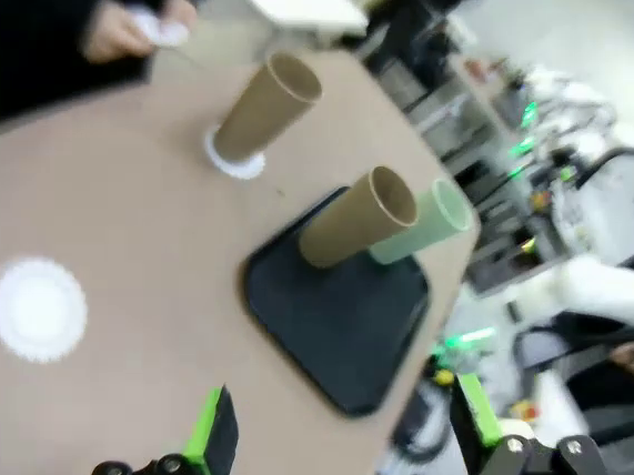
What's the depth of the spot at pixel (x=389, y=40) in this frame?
Estimated at 2.45 metres.

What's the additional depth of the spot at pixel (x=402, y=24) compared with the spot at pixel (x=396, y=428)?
It's 1.63 metres farther away.

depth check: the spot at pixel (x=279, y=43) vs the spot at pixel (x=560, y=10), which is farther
The spot at pixel (x=560, y=10), I'd say.

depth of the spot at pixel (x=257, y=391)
Approximately 0.43 metres.

